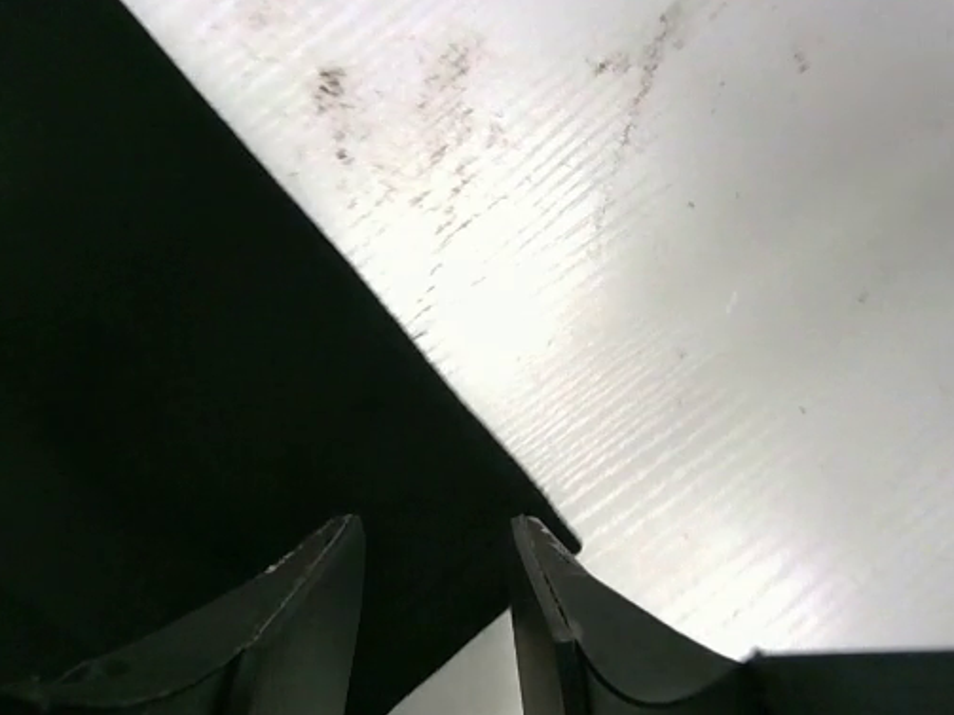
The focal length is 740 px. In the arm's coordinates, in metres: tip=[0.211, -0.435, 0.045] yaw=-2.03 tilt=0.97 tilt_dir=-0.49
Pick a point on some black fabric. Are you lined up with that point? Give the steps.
Black fabric: at (74, 224)
Where the gripper would land, going straight down: (430, 531)
Gap right in the image ~ -0.087 m
Gap up in the image ~ 0.075 m
Image right, in the arm's axes = (cos(yaw), sin(yaw)) = (cos(-2.03), sin(-2.03)) = (-0.443, -0.896)
Image up, in the arm's axes = (-sin(yaw), cos(yaw)) = (0.896, -0.443)
Move = gap right * image right + gap up * image up = -0.087 * (-0.443, -0.896) + 0.075 * (0.896, -0.443) = (0.106, 0.045) m
Goal = tip + move = (0.211, -0.435) + (0.106, 0.045) = (0.317, -0.390) m
Length of the move = sqrt(0.106**2 + 0.045**2) = 0.115 m
Lined up (within 0.02 m)? 0.115 >= 0.02, so no
